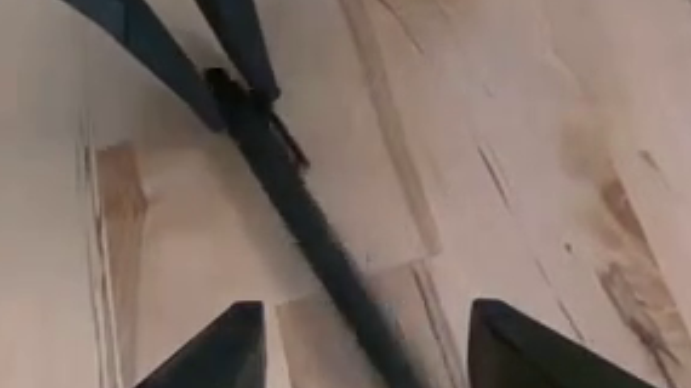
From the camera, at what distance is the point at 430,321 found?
0.185 metres

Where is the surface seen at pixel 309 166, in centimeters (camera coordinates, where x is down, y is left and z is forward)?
(-0.7, 1.0, 21.0)

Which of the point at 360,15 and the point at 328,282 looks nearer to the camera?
the point at 328,282

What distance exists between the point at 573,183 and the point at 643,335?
3.8cm

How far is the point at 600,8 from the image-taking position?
20.5 centimetres

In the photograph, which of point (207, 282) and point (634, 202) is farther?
point (207, 282)

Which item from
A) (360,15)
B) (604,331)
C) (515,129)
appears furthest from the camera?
(360,15)

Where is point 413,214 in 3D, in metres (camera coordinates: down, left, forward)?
(0.005, -0.016, 0.197)

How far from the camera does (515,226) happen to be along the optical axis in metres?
0.189

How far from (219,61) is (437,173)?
0.249 ft

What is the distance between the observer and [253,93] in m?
0.213

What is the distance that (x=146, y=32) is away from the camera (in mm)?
190

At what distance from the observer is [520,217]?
0.621ft

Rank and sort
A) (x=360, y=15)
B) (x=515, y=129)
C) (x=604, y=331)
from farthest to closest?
1. (x=360, y=15)
2. (x=515, y=129)
3. (x=604, y=331)

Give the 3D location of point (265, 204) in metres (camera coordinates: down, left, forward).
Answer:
(0.003, 0.021, 0.209)

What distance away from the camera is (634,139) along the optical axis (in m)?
0.189

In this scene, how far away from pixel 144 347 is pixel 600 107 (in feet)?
0.423

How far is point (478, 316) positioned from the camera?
10.2 centimetres

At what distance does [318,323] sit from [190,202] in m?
0.052

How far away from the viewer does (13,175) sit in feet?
0.770

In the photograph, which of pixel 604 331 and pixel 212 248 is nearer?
pixel 604 331

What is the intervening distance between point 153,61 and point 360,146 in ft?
0.187

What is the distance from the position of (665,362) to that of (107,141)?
6.26 inches
